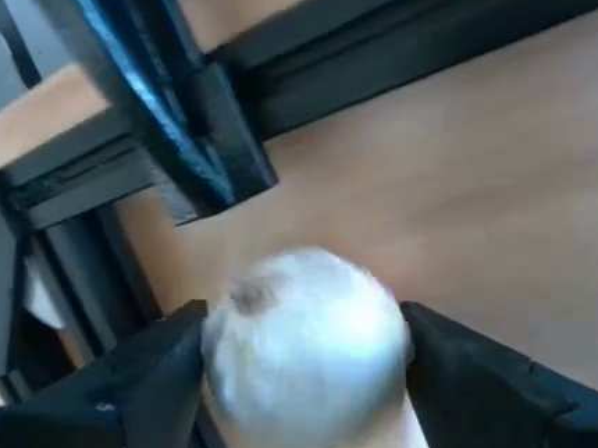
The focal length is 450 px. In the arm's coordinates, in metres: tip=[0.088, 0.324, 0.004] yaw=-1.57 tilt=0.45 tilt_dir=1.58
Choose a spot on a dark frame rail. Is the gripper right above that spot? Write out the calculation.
Dark frame rail: at (170, 100)
Where the gripper would land: (307, 321)
Offset right in the image: about -0.021 m
Offset up in the image: about 0.052 m
Image right, in the arm's axes = (cos(yaw), sin(yaw)) = (cos(-1.57), sin(-1.57)) = (0.001, -1.000)
Image up, in the arm's axes = (-sin(yaw), cos(yaw)) = (1.000, 0.001)
Move = offset right * image right + offset up * image up = -0.021 * (0.001, -1.000) + 0.052 * (1.000, 0.001) = (0.052, 0.021) m
Goal = tip + move = (0.088, 0.324) + (0.052, 0.021) = (0.140, 0.345) m
Length of the move = sqrt(0.052^2 + 0.021^2) = 0.056 m
Lined up (within 0.02 m)? 0.056 >= 0.02, so no
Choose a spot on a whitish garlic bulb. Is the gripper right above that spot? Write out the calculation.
Whitish garlic bulb: at (306, 344)
Where the gripper would land: (307, 321)
Offset right in the image: about 0.009 m
Offset up in the image: about 0.010 m (as if seen from straight overhead; perspective puts the point's pixel below the landing spot)
Image right, in the arm's axes = (cos(yaw), sin(yaw)) = (cos(-1.57), sin(-1.57)) = (0.001, -1.000)
Image up, in the arm's axes = (-sin(yaw), cos(yaw)) = (1.000, 0.001)
Move = offset right * image right + offset up * image up = 0.009 * (0.001, -1.000) + 0.010 * (1.000, 0.001) = (0.010, -0.009) m
Goal = tip + move = (0.088, 0.324) + (0.010, -0.009) = (0.098, 0.315) m
Length of the move = sqrt(0.010^2 + (-0.009)^2) = 0.013 m
Lined up (within 0.02 m)? 0.013 < 0.02, so yes
